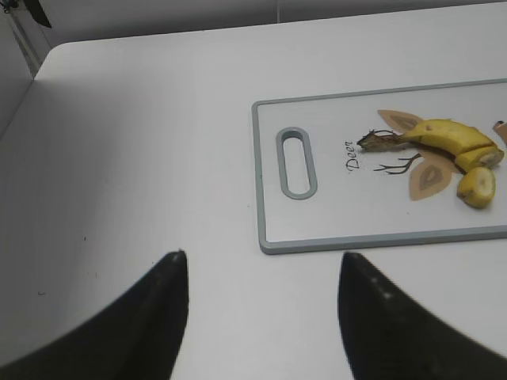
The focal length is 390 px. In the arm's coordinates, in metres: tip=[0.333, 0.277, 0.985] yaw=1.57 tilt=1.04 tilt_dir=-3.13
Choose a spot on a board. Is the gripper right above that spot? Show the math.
Board: at (351, 205)
Where the gripper would land: below the picture
Offset right in the picture ~ 0.092 m
Offset up in the picture ~ 0.185 m
Picture right, in the arm's axes = (cos(yaw), sin(yaw)) = (cos(1.57), sin(1.57)) = (0.001, 1.000)
Picture up, in the arm's axes = (-sin(yaw), cos(yaw)) = (-1.000, 0.001)
Move = offset right * picture right + offset up * picture up = 0.092 * (0.001, 1.000) + 0.185 * (-1.000, 0.001) = (-0.185, 0.092) m
New position = tip + move = (0.333, 0.277) + (-0.185, 0.092) = (0.148, 0.369) m
Distance to move = sqrt((-0.185)**2 + 0.092**2) = 0.207 m
Lined up (within 0.02 m)? 0.207 >= 0.02, so no
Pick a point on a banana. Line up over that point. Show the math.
Banana: at (478, 185)
Where the gripper would land: below the picture
Offset right in the picture ~ 0.212 m
Offset up in the picture ~ 0.191 m
Picture right, in the arm's axes = (cos(yaw), sin(yaw)) = (cos(1.57), sin(1.57)) = (0.001, 1.000)
Picture up, in the arm's axes = (-sin(yaw), cos(yaw)) = (-1.000, 0.001)
Move = offset right * picture right + offset up * picture up = 0.212 * (0.001, 1.000) + 0.191 * (-1.000, 0.001) = (-0.191, 0.212) m
New position = tip + move = (0.333, 0.277) + (-0.191, 0.212) = (0.142, 0.489) m
Distance to move = sqrt((-0.191)**2 + 0.212**2) = 0.285 m
Lined up before moving (within 0.02 m)? 0.285 >= 0.02, so no
